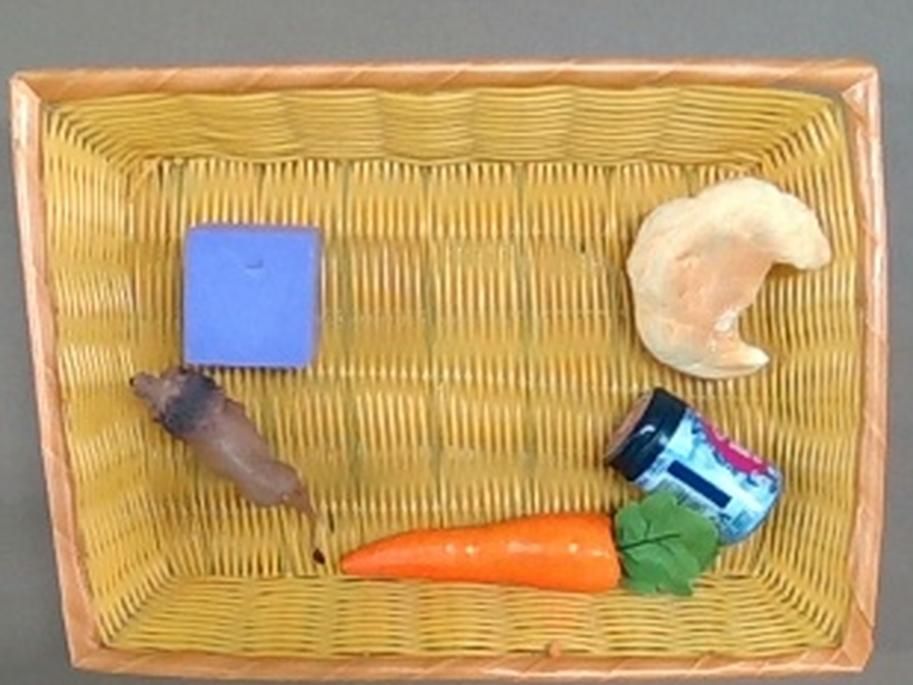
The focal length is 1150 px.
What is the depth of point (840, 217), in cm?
52.8
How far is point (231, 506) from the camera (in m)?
0.598
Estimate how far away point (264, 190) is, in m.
0.572
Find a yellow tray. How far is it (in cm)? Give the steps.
Pixel: (474, 196)
Endpoints: (36, 375), (884, 367)
Size in the image = sqrt((884 - 36)**2 + (375 - 367)**2) = 848 px
True size ~ 39.4 cm
Depth = focal length * true size / size in the image = 1150 * 39.4 / 848 = 53.4 cm
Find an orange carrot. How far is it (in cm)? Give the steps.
Pixel: (554, 550)
Endpoints: (353, 553), (616, 553)
Size in the image = 616 - 353 = 263 px
True size ~ 13.5 cm
Depth = focal length * true size / size in the image = 1150 * 13.5 / 263 = 59.0 cm
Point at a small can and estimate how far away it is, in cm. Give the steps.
Pixel: (666, 447)
Endpoints: (627, 419), (763, 519)
Size in the image = sqrt((763 - 627)**2 + (519 - 419)**2) = 169 px
True size ~ 8.2 cm
Depth = focal length * true size / size in the image = 1150 * 8.2 / 169 = 55.8 cm
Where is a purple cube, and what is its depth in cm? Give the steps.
Pixel: (252, 279)
Endpoints: (251, 225), (251, 364)
Size in the image = 364 - 225 = 139 px
True size ~ 6.4 cm
Depth = focal length * true size / size in the image = 1150 * 6.4 / 139 = 52.9 cm
